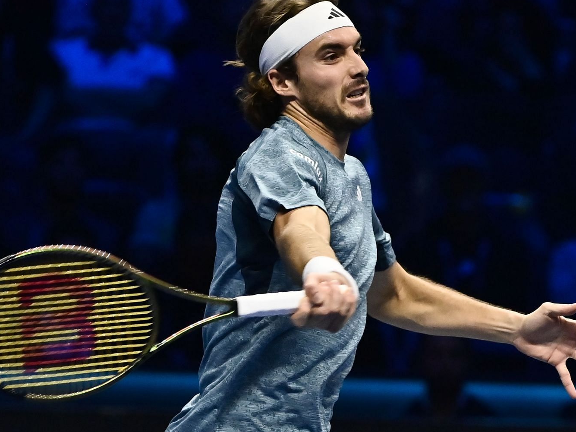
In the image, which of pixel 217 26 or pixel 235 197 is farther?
pixel 217 26

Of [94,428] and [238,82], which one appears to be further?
[238,82]

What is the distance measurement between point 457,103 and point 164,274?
182 centimetres

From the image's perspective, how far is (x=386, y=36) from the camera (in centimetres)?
1172

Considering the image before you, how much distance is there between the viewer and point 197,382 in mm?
10849

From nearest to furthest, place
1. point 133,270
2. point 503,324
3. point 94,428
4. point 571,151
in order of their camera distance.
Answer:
point 133,270 < point 503,324 < point 94,428 < point 571,151

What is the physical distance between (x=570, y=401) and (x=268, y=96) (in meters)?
5.52

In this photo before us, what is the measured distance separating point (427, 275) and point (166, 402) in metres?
1.47

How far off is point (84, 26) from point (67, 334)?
24.6 ft

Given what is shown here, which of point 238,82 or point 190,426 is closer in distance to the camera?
point 190,426

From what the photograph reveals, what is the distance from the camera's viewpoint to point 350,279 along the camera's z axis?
3950 mm

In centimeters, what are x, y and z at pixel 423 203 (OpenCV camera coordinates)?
(70, -6, 1108)

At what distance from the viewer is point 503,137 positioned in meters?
11.5

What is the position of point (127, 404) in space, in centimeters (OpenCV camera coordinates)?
(-81, 95, 1093)

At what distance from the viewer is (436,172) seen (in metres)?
11.2

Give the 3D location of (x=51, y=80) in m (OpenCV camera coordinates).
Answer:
(-1.30, -0.74, 11.87)

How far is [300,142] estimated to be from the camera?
189 inches

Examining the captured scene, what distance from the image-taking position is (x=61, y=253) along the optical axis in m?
4.43

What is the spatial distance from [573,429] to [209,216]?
12.4 ft

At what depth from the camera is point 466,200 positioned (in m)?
11.1

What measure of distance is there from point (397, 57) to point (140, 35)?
1.43 m

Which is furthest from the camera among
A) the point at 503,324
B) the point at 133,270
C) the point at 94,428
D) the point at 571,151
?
the point at 571,151

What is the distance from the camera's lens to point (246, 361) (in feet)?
15.1
